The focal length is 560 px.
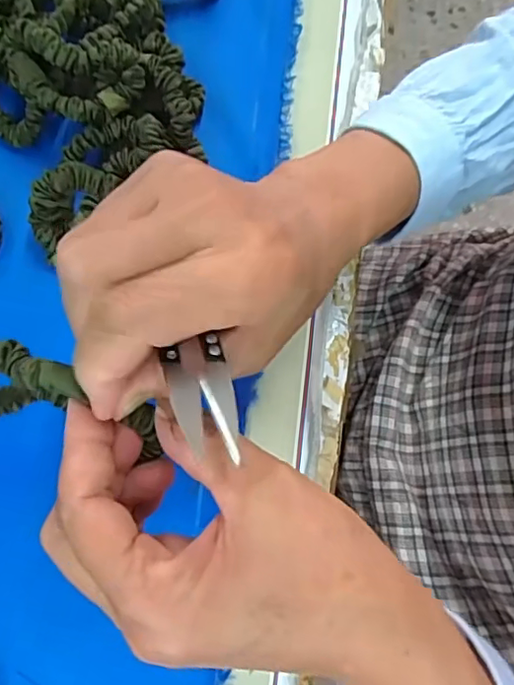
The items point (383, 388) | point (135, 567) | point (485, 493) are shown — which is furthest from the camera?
point (383, 388)

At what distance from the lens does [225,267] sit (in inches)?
6.72

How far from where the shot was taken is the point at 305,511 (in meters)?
0.174

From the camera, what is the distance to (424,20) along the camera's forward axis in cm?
123.3

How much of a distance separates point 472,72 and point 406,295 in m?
0.187

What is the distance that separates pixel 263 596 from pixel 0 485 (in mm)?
206

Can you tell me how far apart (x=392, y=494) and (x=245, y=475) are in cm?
23.9

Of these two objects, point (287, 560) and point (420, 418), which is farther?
point (420, 418)

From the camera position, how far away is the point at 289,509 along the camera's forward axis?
6.81 inches

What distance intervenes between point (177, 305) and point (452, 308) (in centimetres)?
33.0

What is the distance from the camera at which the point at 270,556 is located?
0.164 metres

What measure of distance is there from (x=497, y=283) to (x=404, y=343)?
0.239ft

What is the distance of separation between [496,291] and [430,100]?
0.524ft

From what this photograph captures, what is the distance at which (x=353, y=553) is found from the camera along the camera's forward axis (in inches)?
6.76

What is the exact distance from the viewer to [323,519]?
175mm

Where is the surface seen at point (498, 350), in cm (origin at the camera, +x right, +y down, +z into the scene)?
(15.5, 0.6, 37.8)

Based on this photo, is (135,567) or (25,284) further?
(25,284)

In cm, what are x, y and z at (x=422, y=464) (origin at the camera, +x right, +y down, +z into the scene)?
(11.7, 8.8, 40.8)

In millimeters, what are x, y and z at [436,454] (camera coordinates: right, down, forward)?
(122, 78, 395)

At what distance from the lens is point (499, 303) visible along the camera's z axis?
0.395 m

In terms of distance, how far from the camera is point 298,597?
163mm

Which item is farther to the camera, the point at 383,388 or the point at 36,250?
the point at 383,388

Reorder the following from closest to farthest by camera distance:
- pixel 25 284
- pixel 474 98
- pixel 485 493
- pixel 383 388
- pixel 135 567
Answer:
pixel 135 567 < pixel 474 98 < pixel 25 284 < pixel 485 493 < pixel 383 388
